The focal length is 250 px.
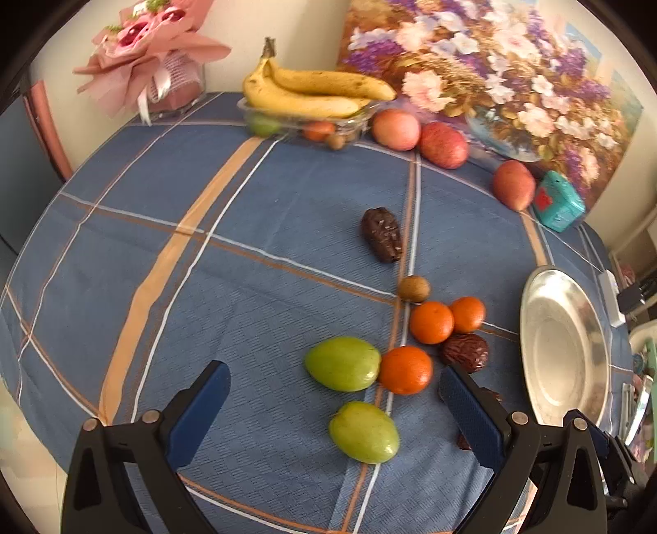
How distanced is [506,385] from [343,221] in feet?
0.776

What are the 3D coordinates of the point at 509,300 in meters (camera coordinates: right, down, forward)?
(0.200, 0.014, 0.235)

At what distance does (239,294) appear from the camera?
0.203m

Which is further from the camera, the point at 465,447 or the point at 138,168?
the point at 138,168

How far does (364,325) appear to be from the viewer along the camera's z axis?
20.5 cm

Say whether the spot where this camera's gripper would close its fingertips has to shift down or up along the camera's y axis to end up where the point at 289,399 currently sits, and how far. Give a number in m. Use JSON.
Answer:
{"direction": "down", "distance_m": 0.047}

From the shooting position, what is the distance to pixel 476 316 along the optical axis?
190 millimetres

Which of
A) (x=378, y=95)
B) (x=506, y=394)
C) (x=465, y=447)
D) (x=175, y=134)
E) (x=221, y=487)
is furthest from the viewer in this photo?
(x=175, y=134)

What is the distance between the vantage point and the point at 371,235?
0.741 feet

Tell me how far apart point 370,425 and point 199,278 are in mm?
183

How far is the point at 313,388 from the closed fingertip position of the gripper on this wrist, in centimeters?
6.2

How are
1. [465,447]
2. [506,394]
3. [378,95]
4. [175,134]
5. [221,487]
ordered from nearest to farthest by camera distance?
[221,487] → [465,447] → [506,394] → [378,95] → [175,134]

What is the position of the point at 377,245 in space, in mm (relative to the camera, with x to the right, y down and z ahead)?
(41, -39, 225)

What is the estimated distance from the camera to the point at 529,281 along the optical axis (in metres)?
0.212

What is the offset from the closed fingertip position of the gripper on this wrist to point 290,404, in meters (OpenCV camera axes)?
(-0.031, 0.051, 0.039)

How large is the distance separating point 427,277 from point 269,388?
0.174 metres

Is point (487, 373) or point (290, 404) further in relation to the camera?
point (487, 373)

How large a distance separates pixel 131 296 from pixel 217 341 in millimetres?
106

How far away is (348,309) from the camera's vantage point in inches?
8.27

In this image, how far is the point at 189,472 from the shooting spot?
13.0 centimetres

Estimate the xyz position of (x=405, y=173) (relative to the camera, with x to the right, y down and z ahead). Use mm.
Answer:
(97, -153, 301)

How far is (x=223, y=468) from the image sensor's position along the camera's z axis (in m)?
0.138

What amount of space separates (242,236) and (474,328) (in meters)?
0.228

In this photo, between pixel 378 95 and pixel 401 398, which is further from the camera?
pixel 378 95

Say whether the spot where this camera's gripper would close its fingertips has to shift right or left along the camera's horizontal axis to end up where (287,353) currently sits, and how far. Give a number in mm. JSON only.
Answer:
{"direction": "left", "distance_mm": 34}

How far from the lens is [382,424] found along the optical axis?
14.3 cm

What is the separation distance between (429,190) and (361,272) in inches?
6.33
